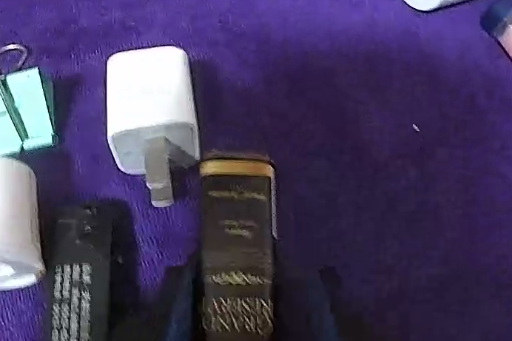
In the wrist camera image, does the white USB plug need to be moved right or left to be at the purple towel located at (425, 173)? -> right
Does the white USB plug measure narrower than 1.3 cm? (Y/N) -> N
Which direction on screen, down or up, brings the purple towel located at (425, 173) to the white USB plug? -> up
